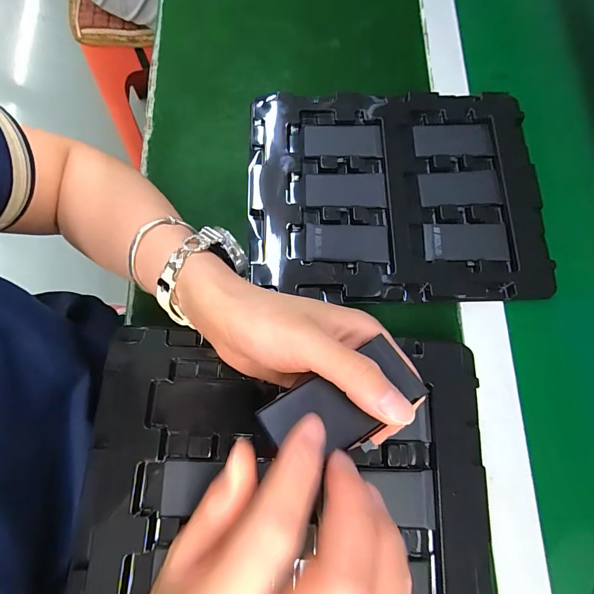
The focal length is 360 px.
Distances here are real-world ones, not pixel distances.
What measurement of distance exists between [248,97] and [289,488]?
382mm

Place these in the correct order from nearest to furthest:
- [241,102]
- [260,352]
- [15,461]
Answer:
1. [260,352]
2. [15,461]
3. [241,102]

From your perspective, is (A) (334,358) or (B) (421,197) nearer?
(A) (334,358)

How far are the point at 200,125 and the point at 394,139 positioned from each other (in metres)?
0.202

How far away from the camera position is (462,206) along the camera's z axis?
0.348 meters

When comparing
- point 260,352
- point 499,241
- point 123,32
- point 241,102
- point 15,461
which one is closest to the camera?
point 260,352

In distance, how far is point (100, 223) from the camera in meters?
0.278

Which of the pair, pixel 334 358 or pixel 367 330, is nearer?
pixel 334 358

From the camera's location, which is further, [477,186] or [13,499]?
[477,186]

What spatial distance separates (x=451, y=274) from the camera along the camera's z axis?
32.9 cm

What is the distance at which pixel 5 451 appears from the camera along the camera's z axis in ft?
0.665

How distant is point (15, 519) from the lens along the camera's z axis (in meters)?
0.205

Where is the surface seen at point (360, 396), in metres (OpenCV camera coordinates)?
(0.029, 0.045, 0.165)

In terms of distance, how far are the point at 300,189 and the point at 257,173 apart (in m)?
0.045

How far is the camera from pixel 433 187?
1.157ft

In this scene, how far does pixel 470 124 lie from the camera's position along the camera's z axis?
0.370 metres

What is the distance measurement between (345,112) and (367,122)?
0.025 metres

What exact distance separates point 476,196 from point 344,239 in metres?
0.135

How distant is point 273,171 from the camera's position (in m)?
0.352

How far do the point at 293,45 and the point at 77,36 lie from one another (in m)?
0.636

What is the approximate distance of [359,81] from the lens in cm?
42.0

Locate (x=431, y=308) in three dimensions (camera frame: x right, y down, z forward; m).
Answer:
(0.119, 0.010, 0.324)

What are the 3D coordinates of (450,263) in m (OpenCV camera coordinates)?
(0.140, -0.031, 0.333)
